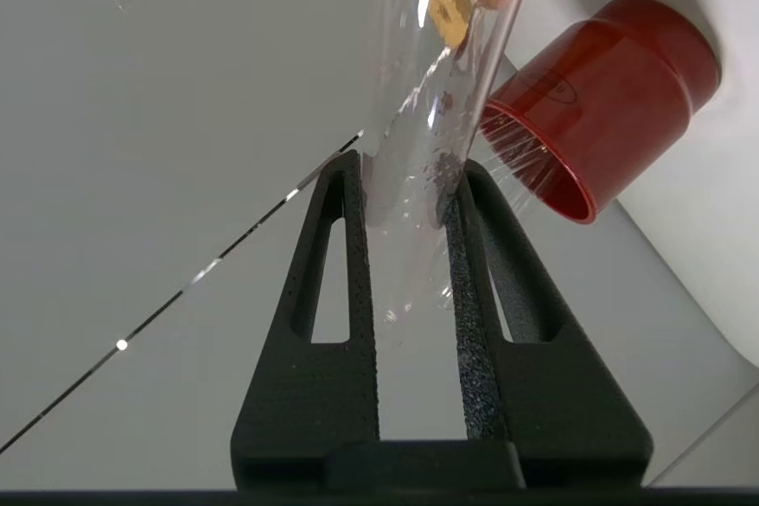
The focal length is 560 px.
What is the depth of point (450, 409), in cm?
48.5
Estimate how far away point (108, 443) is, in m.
0.457
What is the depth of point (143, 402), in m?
0.456
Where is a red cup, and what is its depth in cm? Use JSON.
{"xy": [602, 98], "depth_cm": 24.7}
